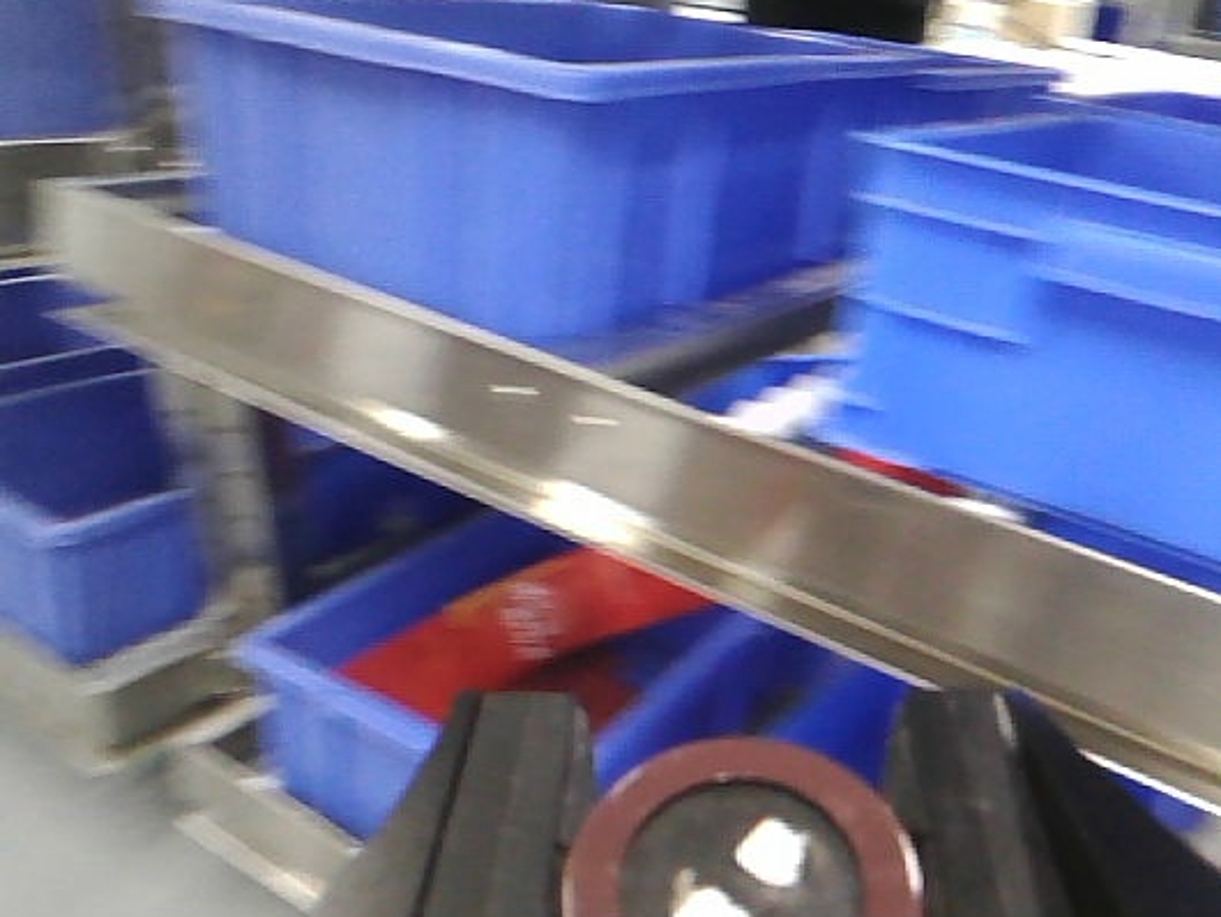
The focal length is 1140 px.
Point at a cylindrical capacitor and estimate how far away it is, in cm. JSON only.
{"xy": [745, 892], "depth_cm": 9.3}
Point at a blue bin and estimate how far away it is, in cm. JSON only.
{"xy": [325, 722], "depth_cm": 102.7}
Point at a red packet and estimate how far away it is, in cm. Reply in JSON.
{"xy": [542, 630], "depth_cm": 114.1}
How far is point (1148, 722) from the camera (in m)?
0.512
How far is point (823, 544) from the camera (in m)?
0.571
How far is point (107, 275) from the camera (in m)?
0.855
